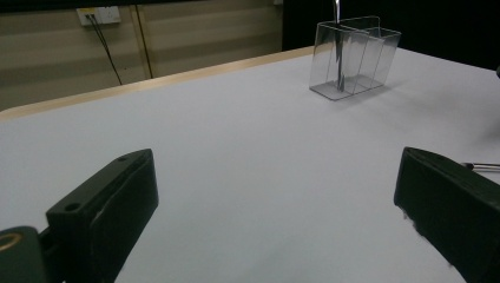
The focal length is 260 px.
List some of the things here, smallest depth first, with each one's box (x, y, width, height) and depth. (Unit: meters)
1. clear plastic pen holder: [309, 17, 92, 83], 0.352 m
2. white power outlet: [77, 6, 43, 20], 1.197 m

